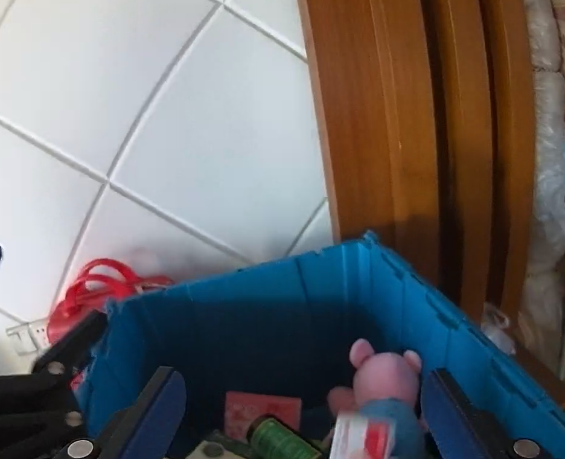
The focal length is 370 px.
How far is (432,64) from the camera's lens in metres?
0.613

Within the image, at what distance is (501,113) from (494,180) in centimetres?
15.2

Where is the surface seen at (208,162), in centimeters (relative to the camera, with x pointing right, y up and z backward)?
(-14.8, 13.6, -72.9)

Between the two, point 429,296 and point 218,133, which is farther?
point 218,133

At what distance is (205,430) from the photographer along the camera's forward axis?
1.879ft

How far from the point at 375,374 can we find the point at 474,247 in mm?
480

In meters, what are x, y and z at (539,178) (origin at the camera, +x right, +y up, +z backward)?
(0.598, 0.137, -0.717)

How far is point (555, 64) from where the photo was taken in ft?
2.174

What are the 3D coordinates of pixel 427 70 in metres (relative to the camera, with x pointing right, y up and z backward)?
(0.252, 0.290, -0.588)

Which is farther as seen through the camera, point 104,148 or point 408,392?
point 104,148

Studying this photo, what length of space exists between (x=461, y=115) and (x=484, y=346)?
0.500m

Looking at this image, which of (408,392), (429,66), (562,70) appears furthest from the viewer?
(562,70)

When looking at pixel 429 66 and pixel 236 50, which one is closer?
pixel 429 66

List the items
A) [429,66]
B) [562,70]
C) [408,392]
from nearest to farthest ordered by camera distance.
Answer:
1. [408,392]
2. [429,66]
3. [562,70]

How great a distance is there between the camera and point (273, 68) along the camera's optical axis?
69.1 cm

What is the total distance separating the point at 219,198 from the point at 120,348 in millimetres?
398

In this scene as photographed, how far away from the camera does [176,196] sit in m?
0.736

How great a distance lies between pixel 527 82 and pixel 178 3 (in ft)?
2.391

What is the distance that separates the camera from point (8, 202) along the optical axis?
2.139 ft

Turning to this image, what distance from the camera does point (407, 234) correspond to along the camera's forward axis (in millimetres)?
704

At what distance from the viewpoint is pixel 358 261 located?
0.543 m

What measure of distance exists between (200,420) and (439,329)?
1.432 feet

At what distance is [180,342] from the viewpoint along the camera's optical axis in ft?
1.740
